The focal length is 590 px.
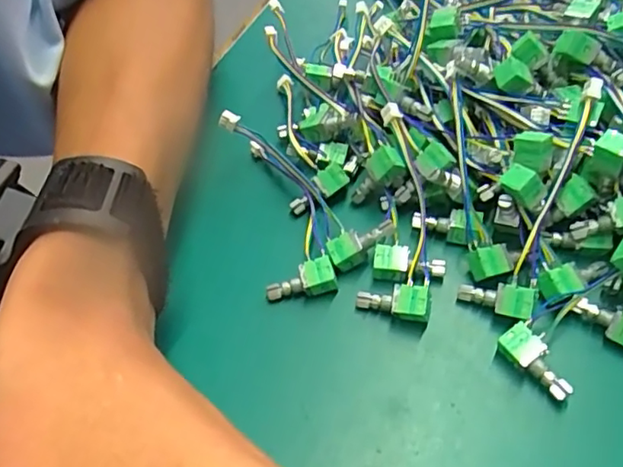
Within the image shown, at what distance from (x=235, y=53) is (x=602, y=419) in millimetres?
260

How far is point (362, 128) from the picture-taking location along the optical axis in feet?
0.88

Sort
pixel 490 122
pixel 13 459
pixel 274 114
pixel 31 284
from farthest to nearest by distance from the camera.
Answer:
pixel 274 114 → pixel 490 122 → pixel 31 284 → pixel 13 459

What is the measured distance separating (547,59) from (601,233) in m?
0.08

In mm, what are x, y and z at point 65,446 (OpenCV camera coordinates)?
(-56, 48, 134)

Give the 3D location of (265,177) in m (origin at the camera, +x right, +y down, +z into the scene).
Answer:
(-0.022, -0.027, 0.286)

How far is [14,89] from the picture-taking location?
0.877ft

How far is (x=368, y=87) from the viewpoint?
0.904 ft

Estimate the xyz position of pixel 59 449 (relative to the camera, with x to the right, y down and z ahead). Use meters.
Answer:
(-0.057, 0.049, 0.133)

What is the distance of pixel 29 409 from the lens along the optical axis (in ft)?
0.45

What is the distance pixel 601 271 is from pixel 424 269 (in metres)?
0.07

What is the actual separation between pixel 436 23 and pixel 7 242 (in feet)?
0.66

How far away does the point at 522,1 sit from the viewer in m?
0.28

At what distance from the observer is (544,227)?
235 millimetres

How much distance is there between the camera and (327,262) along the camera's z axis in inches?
9.32

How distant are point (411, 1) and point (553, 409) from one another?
227mm

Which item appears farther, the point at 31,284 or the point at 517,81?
the point at 517,81

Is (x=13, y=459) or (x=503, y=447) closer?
(x=13, y=459)

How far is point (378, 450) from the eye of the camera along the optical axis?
0.663 ft

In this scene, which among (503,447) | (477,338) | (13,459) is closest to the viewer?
(13,459)

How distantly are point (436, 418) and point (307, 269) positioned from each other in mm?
74

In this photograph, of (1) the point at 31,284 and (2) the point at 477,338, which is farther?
(2) the point at 477,338

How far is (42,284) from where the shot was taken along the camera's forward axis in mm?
167
